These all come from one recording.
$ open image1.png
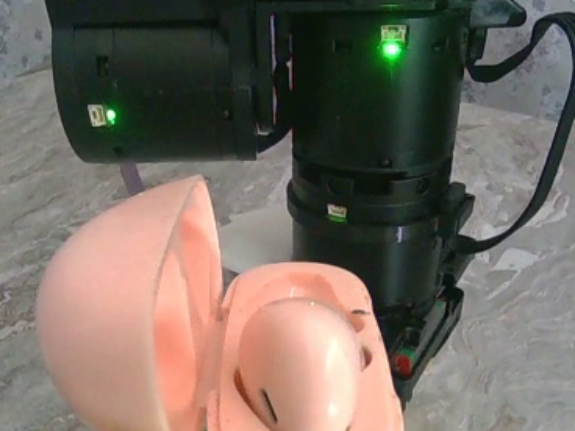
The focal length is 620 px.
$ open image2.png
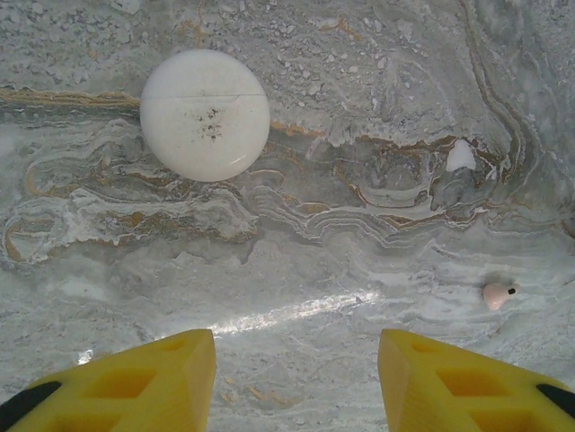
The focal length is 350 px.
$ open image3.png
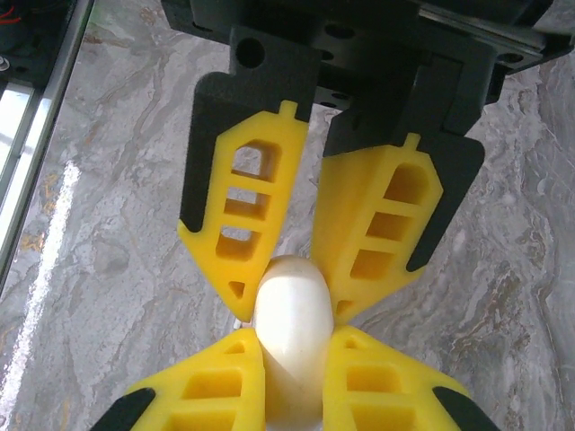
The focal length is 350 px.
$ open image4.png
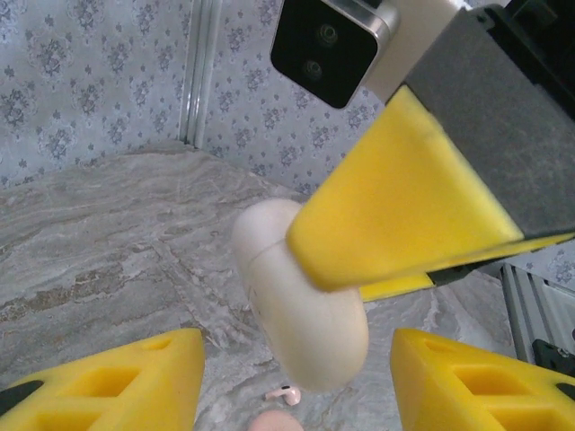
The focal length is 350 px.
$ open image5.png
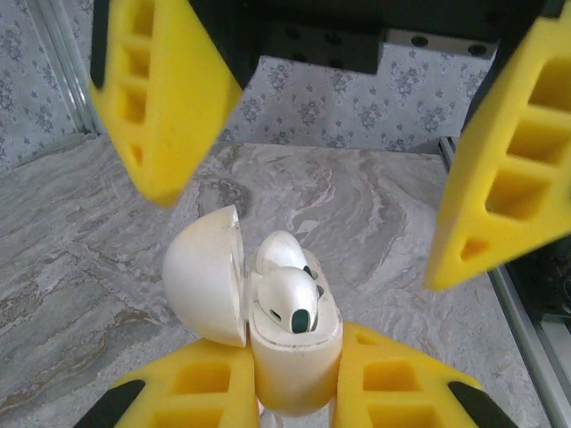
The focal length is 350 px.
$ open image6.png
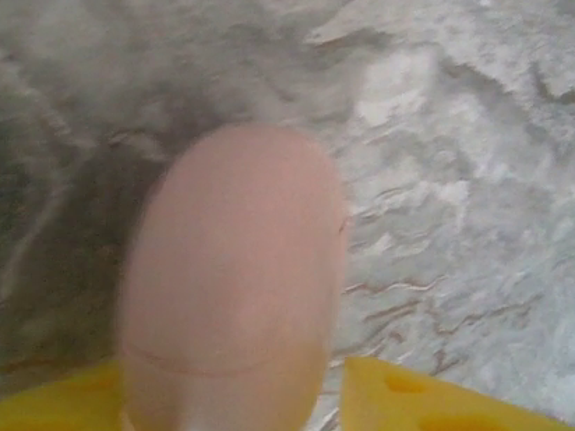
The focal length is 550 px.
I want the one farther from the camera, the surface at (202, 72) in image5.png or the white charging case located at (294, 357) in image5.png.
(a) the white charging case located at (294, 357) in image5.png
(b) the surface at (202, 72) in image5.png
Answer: b
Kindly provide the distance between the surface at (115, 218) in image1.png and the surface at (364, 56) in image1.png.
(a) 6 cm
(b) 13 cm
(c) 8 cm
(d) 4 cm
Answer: b
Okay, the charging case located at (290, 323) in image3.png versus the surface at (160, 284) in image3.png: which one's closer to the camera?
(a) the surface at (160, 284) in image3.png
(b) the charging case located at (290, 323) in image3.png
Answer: b
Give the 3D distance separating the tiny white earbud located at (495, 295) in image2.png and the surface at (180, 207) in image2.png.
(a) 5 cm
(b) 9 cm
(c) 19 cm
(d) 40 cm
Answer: c
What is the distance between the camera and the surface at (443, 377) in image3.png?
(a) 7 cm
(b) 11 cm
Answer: a
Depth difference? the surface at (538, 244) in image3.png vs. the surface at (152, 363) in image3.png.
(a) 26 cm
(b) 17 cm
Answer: b
